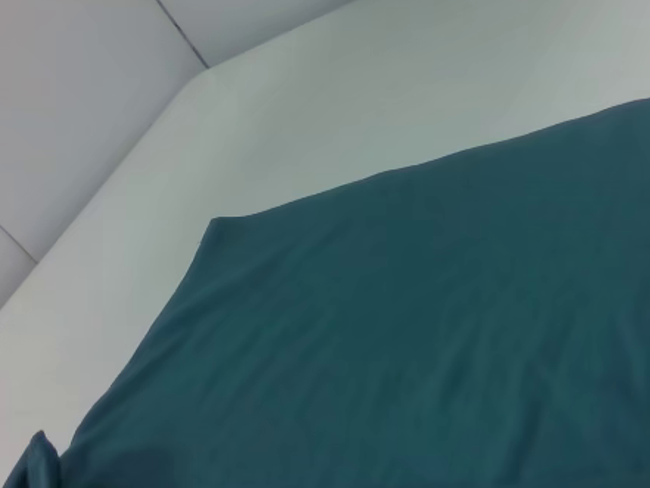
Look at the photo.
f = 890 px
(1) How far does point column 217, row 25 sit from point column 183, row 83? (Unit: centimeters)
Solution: 9 centimeters
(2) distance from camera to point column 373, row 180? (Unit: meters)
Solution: 0.66 meters
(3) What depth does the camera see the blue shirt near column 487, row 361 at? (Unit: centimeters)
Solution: 44 centimeters
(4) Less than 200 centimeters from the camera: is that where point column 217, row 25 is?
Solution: yes
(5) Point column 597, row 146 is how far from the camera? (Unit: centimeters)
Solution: 52 centimeters
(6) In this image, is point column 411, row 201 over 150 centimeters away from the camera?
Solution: no
